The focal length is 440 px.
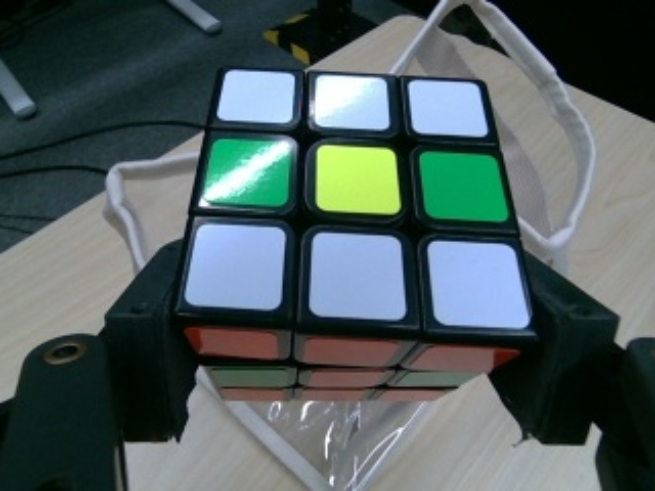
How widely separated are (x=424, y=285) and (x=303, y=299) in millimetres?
20

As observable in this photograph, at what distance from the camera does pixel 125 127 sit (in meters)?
1.39

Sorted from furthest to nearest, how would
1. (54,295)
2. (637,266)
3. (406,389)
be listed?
1. (637,266)
2. (54,295)
3. (406,389)

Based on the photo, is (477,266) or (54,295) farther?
(54,295)

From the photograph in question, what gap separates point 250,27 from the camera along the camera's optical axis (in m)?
1.76

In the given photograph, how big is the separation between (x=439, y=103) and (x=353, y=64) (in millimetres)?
487

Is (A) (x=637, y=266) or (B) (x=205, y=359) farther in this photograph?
(A) (x=637, y=266)

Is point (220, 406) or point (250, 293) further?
point (220, 406)

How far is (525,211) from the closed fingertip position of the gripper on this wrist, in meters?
0.19

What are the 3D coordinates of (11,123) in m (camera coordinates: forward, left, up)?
(1.389, 1.049, 0.405)

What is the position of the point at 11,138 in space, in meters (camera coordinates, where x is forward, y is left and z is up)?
(1.346, 1.016, 0.346)

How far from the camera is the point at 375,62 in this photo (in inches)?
21.48

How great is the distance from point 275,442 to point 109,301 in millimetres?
174

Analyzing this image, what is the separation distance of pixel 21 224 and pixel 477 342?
4.546 ft

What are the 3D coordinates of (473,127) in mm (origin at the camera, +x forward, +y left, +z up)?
(90, -29, 23)

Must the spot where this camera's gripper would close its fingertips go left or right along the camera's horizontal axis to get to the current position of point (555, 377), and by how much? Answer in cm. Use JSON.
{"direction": "right", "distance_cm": 3.3}

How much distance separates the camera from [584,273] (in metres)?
0.39

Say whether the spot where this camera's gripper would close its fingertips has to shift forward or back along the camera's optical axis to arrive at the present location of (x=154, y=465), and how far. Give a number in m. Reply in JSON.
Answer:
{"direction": "forward", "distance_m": 0.166}

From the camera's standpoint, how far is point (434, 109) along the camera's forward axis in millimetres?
92

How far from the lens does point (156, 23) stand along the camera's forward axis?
1766 millimetres

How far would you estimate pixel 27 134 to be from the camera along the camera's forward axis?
53.56 inches

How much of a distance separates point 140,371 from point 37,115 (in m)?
1.71

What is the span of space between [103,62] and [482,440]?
1.80 meters

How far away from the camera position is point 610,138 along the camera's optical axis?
0.48 meters

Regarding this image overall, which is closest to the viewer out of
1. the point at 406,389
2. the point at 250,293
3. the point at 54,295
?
the point at 250,293

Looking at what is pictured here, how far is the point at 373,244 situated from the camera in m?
0.08

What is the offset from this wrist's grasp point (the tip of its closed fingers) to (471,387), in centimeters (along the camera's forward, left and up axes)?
(20.6, -9.8, -9.4)
